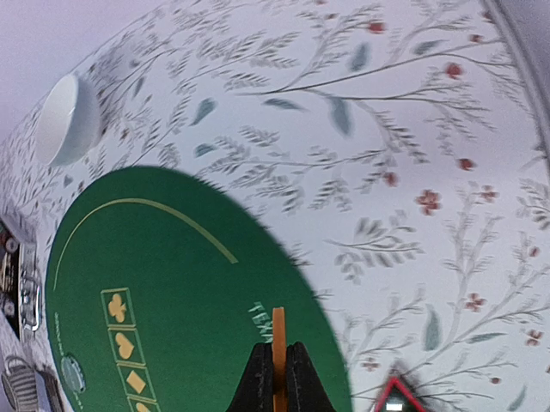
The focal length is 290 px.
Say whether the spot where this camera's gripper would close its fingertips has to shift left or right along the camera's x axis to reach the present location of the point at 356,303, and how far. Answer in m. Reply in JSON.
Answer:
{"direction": "right", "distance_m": 0.055}

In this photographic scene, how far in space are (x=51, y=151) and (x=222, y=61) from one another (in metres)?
0.250

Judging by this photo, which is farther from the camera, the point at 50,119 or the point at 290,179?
the point at 50,119

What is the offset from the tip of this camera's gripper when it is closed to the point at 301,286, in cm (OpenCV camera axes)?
(1.7, 0.8, 11.6)

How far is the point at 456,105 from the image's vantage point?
0.178 m

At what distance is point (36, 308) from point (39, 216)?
16.4cm

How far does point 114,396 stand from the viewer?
28.2 centimetres

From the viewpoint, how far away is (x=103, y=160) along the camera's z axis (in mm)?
317

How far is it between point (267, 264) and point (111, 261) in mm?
195

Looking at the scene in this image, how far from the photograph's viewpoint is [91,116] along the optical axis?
0.280 m

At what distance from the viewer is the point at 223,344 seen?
229 mm

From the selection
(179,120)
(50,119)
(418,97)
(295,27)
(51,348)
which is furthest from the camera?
(51,348)

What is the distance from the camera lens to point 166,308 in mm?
255

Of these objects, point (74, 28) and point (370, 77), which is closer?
point (370, 77)

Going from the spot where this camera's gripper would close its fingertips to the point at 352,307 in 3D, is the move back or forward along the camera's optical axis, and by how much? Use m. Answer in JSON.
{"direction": "forward", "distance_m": 0.102}

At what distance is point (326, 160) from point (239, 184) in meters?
0.074

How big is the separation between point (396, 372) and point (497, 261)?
106 millimetres

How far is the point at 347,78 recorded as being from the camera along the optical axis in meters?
0.212

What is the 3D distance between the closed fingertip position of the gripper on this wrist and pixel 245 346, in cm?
14.6

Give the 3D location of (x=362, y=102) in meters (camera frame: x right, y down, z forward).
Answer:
(0.065, -0.077, 0.206)

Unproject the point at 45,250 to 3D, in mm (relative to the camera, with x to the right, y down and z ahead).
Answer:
(-373, 74, 369)

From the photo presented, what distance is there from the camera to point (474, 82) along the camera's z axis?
17.3 centimetres

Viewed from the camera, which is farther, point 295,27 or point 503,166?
point 295,27

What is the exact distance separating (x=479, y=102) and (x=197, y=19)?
29.8 centimetres

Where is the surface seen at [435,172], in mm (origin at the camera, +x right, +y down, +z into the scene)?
(110, -22, 182)

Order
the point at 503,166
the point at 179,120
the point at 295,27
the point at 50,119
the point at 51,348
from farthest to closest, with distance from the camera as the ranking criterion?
the point at 51,348
the point at 50,119
the point at 179,120
the point at 295,27
the point at 503,166

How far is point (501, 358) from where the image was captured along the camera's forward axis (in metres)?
0.147
